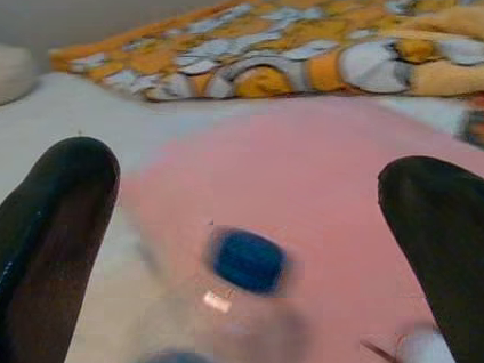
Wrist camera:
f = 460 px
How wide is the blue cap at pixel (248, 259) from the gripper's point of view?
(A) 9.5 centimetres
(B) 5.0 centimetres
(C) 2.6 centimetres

C

